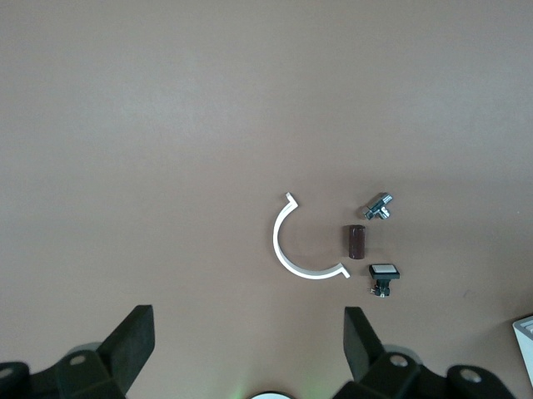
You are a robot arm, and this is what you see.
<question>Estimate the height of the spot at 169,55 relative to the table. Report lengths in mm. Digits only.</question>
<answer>0</answer>
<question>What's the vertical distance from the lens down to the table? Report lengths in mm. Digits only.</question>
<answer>607</answer>
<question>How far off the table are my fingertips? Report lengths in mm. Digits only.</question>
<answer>459</answer>
